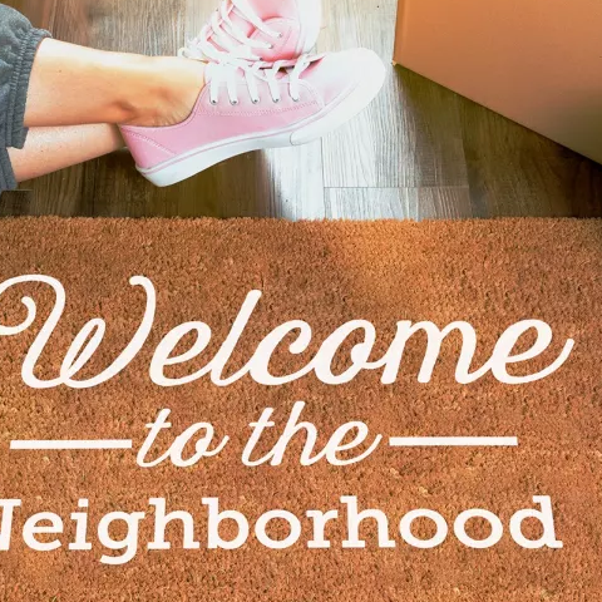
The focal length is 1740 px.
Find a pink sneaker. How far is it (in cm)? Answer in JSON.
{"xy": [258, 112], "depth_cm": 164.2}
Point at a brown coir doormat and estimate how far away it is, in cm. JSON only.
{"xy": [260, 444], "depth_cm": 154.8}
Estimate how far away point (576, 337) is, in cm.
160.8
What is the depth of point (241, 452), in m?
1.544
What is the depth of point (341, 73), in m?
1.642
